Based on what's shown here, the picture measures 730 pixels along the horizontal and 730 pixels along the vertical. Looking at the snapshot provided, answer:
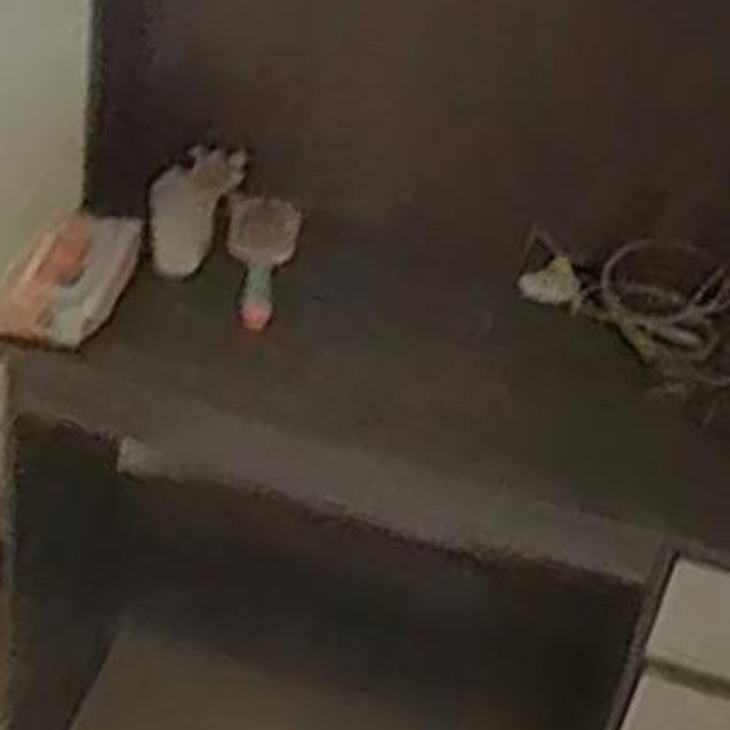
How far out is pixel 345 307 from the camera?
1.552 meters

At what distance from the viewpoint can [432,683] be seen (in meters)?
1.490

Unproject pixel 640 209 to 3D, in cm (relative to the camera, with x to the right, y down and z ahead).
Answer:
(29.0, -16.7, 150.5)

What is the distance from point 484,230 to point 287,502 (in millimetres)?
373

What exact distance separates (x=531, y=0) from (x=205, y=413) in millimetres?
566

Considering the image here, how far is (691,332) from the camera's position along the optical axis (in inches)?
54.69

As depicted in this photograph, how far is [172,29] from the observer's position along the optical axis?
138.7cm

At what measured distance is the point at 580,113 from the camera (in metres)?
1.492

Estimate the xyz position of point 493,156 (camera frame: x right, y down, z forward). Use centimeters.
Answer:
(13.7, -22.5, 151.0)

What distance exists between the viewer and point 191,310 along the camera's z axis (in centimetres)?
151.1

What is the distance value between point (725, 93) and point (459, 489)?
0.505 m

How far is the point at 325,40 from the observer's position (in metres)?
1.437

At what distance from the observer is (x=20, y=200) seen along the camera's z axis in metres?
1.872

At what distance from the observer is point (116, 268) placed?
54.21 inches

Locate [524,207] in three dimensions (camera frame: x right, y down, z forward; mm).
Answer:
(170, -171, 1519)
